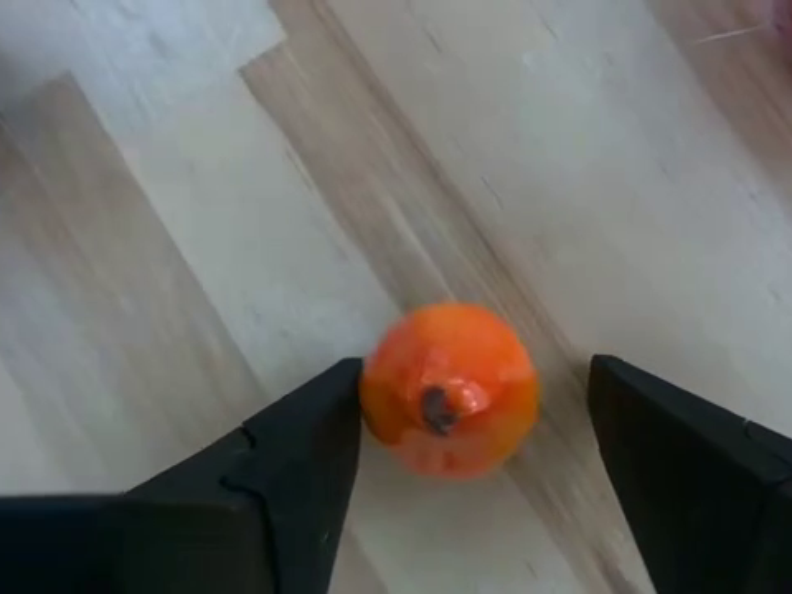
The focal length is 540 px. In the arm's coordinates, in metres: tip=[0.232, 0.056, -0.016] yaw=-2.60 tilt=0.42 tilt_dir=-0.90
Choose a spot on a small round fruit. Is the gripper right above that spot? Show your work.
Small round fruit: pixel (449, 391)
Spot straight below the gripper: (487, 385)
Error right in the picture ≈ -0.007 m
Error up in the picture ≈ 0.002 m
Picture right, in the arm's axes = (cos(yaw), sin(yaw)) = (cos(-2.60), sin(-2.60)) = (-0.857, -0.516)
Picture up, in the arm's axes = (-sin(yaw), cos(yaw)) = (0.516, -0.857)
Move = error right × picture right + error up × picture up = -0.007 × (-0.857, -0.516) + 0.002 × (0.516, -0.857) = (0.007, 0.002) m
New position = tip + move = (0.232, 0.056) + (0.007, 0.002) = (0.239, 0.058) m
Distance to move = √(0.007² + 0.002²) = 0.007 m
Lined up (within 0.02 m)? 0.007 < 0.02, so yes
